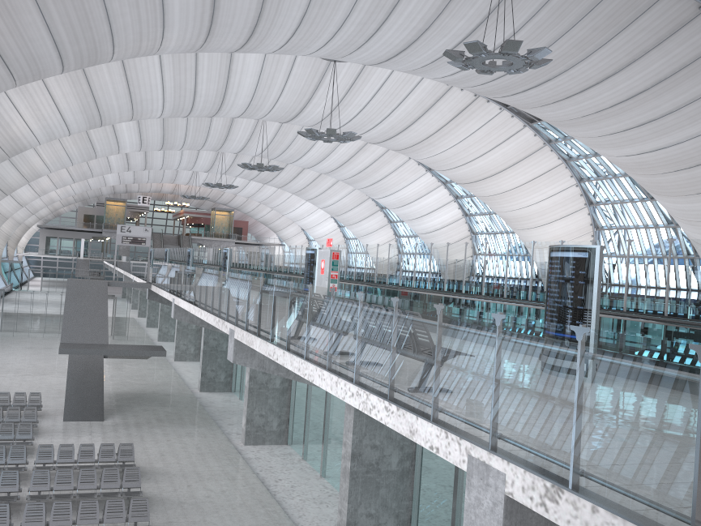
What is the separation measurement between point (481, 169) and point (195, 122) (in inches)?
994

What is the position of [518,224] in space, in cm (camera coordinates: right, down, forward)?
(1386, -322, 5970)

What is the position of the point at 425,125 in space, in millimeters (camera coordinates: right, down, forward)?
(5389, -9868, 51506)

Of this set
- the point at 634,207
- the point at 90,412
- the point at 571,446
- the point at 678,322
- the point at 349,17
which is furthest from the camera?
the point at 634,207

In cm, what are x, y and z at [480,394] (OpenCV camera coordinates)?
(103, 104, 574)

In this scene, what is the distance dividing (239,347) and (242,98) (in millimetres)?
35899

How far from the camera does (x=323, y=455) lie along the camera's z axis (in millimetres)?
21871

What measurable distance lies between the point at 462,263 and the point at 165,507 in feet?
31.9

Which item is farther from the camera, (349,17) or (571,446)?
(349,17)

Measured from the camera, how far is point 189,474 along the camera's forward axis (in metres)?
20.9

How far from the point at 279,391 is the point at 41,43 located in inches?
631

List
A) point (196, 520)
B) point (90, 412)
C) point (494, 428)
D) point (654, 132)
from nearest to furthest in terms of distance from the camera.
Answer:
1. point (494, 428)
2. point (196, 520)
3. point (90, 412)
4. point (654, 132)

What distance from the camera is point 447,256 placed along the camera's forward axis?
1940cm

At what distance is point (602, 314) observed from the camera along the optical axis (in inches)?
446

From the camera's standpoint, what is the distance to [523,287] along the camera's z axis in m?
16.1

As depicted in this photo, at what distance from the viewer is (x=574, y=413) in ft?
15.3

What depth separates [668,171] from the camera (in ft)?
134

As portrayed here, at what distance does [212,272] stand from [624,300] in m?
9.41

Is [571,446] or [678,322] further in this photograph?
[678,322]

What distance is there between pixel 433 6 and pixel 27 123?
26.3 meters

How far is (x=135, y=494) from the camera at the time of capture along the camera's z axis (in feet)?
57.6

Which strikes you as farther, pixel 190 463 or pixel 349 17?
pixel 349 17

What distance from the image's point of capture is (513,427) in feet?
17.3
